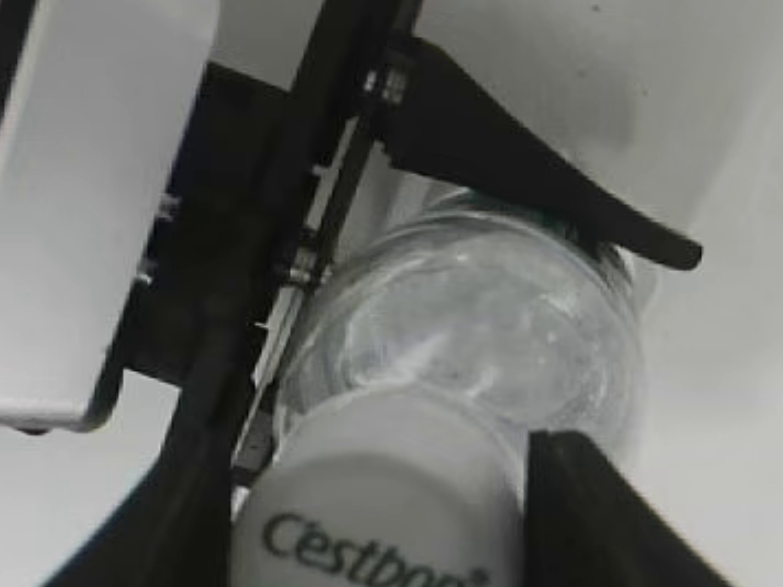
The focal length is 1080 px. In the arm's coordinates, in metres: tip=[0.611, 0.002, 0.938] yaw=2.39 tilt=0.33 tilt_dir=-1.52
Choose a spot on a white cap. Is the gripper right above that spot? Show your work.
White cap: pixel (379, 537)
Where the gripper would land: (382, 513)
Offset right in the image ≈ 0.005 m
Offset up in the image ≈ 0.008 m (measured parallel to the ground, though from here the point appears below the landing spot)
Image right, in the arm's axes = (cos(yaw), sin(yaw)) = (cos(2.39), sin(2.39)) = (-0.731, 0.683)
Image up, in the arm's axes = (-sin(yaw), cos(yaw)) = (-0.683, -0.731)
Move = offset right * image right + offset up * image up = 0.005 * (-0.731, 0.683) + 0.008 * (-0.683, -0.731) = (-0.009, -0.002) m
Goal = tip + move = (0.611, 0.002) + (-0.009, -0.002) = (0.602, 0.000) m
Distance to move = sqrt((-0.009)^2 + (-0.002)^2) = 0.009 m
Lined up (within 0.02 m)? 0.009 < 0.02, so yes
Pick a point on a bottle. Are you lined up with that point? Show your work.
Bottle: pixel (478, 328)
Where the gripper would land: (382, 513)
Offset right in the image ≈ 0.005 m
Offset up in the image ≈ 0.013 m
Image right, in the arm's axes = (cos(yaw), sin(yaw)) = (cos(2.39), sin(2.39)) = (-0.731, 0.683)
Image up, in the arm's axes = (-sin(yaw), cos(yaw)) = (-0.683, -0.731)
Move = offset right * image right + offset up * image up = 0.005 * (-0.731, 0.683) + 0.013 * (-0.683, -0.731) = (-0.013, -0.006) m
Goal = tip + move = (0.611, 0.002) + (-0.013, -0.006) = (0.598, -0.004) m
Distance to move = sqrt((-0.013)^2 + (-0.006)^2) = 0.014 m
Lined up (within 0.02 m)? 0.014 < 0.02, so yes
